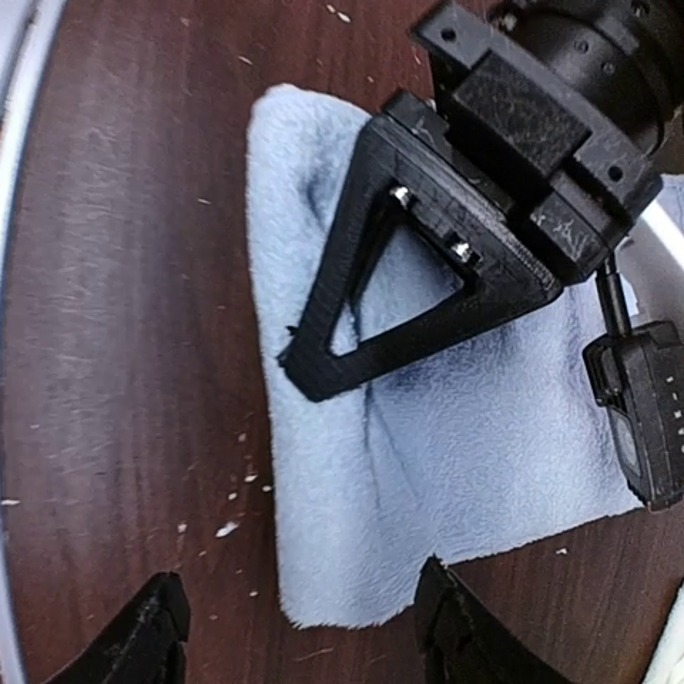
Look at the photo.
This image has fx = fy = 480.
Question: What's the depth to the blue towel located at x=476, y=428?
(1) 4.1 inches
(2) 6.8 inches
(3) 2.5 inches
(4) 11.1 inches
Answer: 2

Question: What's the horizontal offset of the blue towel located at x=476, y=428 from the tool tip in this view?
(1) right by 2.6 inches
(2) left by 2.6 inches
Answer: 1

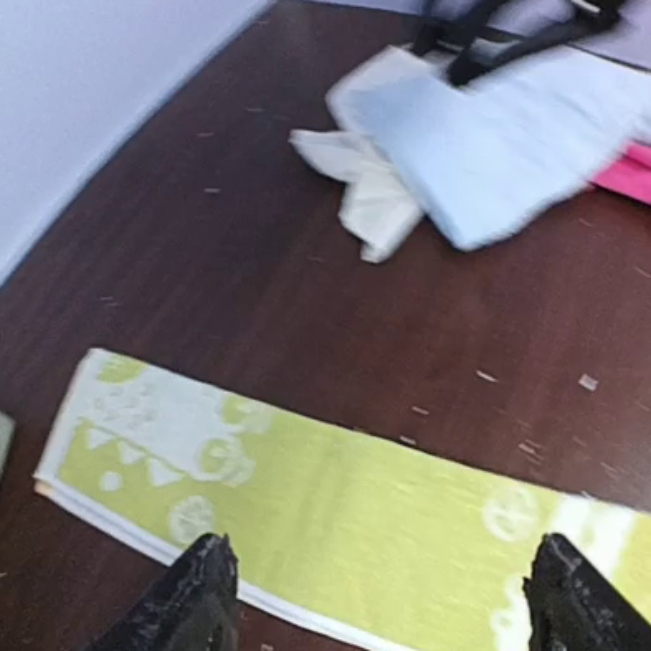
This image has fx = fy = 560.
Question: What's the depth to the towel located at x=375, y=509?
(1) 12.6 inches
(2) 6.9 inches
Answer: 1

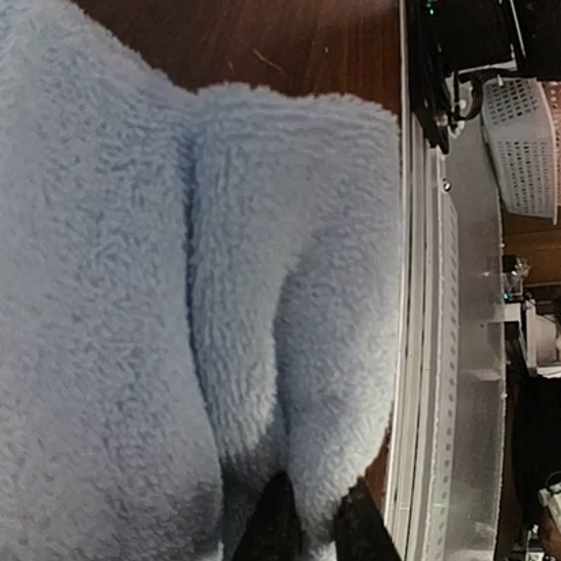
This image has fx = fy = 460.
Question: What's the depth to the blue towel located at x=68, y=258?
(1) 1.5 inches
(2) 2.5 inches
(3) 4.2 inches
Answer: 2

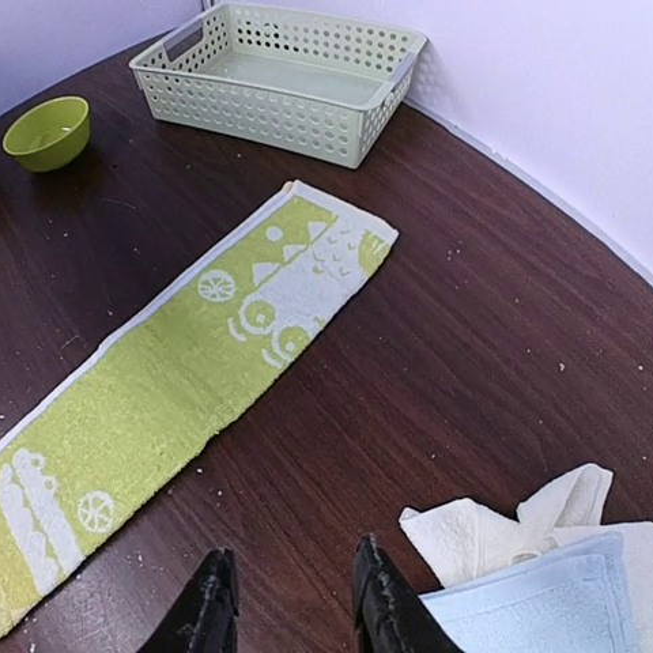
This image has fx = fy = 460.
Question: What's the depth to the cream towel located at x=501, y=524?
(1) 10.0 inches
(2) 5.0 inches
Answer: 1

